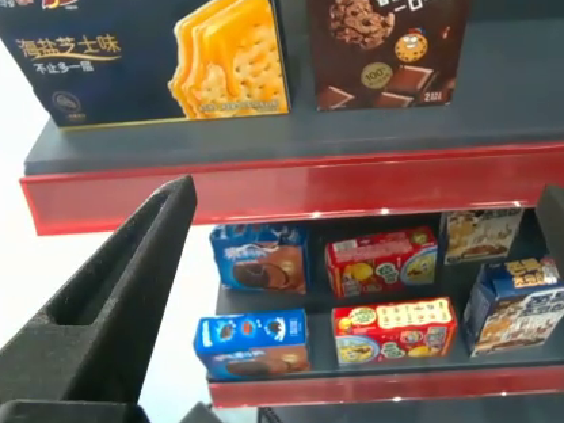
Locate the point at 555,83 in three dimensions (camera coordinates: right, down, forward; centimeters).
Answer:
(18.1, -8.5, 27.6)

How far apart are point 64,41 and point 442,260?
0.522m

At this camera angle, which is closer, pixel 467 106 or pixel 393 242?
pixel 467 106

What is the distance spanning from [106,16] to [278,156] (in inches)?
4.48

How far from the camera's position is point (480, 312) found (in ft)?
1.567

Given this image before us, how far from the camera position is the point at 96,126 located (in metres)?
0.291

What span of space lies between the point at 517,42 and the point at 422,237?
29.3cm

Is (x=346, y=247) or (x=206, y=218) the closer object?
(x=206, y=218)

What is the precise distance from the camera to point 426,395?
551 mm

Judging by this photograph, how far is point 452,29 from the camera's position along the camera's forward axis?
0.232 metres

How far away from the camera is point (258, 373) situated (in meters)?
0.542

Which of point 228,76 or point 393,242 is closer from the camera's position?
point 228,76

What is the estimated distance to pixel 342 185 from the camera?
0.872 ft

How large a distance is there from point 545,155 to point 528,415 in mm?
764

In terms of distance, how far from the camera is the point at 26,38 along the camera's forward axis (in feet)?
0.821

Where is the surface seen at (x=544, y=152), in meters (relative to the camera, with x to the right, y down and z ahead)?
(0.156, -0.035, 0.248)

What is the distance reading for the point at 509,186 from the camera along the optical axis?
26.0cm

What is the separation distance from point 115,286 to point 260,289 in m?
0.548

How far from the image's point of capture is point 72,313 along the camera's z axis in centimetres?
8.7

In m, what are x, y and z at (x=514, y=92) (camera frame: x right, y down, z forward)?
(0.151, -0.077, 0.274)

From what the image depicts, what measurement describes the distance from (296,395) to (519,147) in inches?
16.85
